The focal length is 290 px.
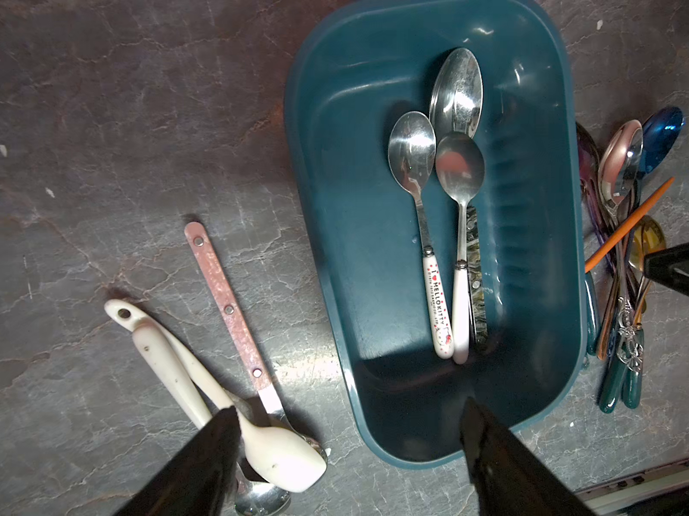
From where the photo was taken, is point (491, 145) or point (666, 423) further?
point (666, 423)

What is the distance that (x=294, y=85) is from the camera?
0.431 feet

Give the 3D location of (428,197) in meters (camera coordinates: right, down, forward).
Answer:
(0.064, -0.043, 0.219)

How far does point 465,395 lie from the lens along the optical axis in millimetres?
222

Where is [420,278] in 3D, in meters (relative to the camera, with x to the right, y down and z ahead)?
(0.060, 0.015, 0.229)

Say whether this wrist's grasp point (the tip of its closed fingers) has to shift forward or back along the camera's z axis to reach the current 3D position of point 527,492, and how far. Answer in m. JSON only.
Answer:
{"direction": "back", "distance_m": 0.034}

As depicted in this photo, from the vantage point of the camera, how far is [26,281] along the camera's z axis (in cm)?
17.9

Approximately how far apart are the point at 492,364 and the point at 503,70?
20.2 cm

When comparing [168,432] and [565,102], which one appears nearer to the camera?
[565,102]

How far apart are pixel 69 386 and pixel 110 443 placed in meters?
0.046

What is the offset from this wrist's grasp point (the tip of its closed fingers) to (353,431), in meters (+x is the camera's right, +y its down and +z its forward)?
(0.005, 0.083, 0.143)

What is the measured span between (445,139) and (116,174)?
0.216 metres

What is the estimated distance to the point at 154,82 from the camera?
0.582 feet

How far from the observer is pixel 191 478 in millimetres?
69

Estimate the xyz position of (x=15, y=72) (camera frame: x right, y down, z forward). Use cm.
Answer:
(-18.1, -9.6, 16.4)

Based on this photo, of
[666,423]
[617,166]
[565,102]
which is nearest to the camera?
[565,102]

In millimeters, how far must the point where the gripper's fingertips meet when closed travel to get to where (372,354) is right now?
137

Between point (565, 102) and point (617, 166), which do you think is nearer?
point (565, 102)

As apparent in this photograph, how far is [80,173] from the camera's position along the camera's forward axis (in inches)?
6.95

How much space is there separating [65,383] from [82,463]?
0.055 metres

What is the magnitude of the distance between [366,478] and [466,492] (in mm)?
106

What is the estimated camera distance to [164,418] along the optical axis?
0.206 meters

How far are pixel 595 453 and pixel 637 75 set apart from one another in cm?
35.4

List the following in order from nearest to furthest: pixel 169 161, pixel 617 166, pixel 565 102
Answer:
pixel 565 102, pixel 169 161, pixel 617 166

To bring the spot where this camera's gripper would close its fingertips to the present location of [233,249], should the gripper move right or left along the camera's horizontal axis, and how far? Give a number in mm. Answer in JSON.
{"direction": "left", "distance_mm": 78}

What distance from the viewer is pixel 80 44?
16.8cm

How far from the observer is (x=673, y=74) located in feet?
0.839
